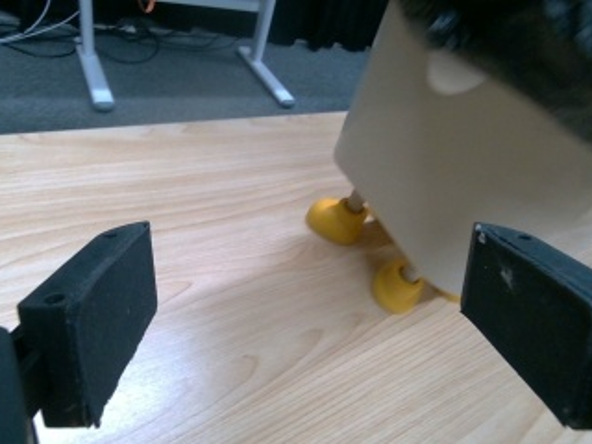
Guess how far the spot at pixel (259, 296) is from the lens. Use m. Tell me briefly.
Approximately 0.272 m.
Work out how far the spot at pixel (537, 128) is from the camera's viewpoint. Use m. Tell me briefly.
Looks like 0.166 m.
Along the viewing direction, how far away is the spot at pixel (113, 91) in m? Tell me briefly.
Close to 1.432 m.
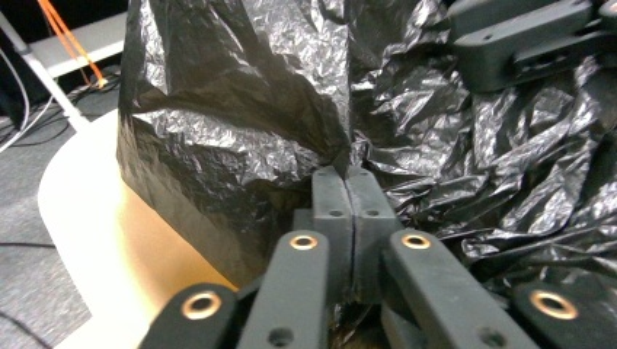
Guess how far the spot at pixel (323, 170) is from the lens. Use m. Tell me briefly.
Approximately 0.097 m.
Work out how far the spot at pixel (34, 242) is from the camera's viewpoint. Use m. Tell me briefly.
Looks like 1.120 m.
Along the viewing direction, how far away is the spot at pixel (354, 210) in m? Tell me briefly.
Close to 0.078 m.
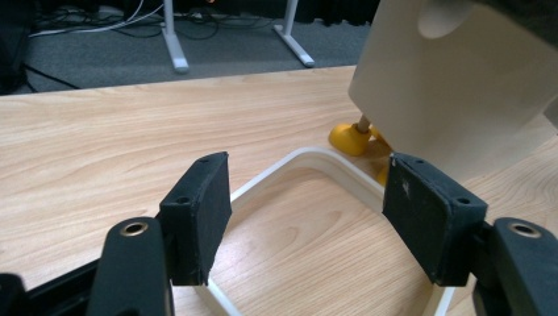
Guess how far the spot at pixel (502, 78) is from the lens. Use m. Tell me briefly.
Approximately 0.171 m.
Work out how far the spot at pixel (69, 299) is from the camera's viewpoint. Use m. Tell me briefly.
Looks like 0.059 m.
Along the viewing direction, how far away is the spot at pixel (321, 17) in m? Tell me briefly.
Close to 2.233 m.
